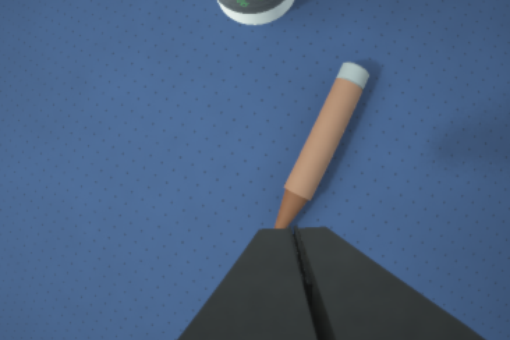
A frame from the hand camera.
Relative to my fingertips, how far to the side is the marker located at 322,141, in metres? Right 0.023 metres
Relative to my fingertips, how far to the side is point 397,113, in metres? Right 0.068 metres
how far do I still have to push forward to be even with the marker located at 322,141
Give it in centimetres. 7.9 centimetres
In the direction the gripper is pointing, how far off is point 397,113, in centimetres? 9.3 centimetres
